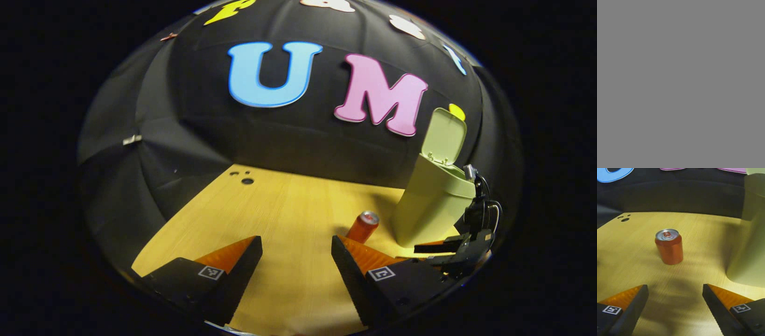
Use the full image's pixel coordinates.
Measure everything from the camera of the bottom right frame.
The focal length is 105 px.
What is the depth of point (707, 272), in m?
0.27
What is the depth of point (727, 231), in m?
0.40
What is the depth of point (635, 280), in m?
0.27
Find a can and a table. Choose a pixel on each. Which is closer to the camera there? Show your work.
Can: pixel (669, 247), depth ≈ 24.3 cm
Table: pixel (618, 245), depth ≈ 38.8 cm
Depths: 24.3 < 38.8
Closer to the camera: can
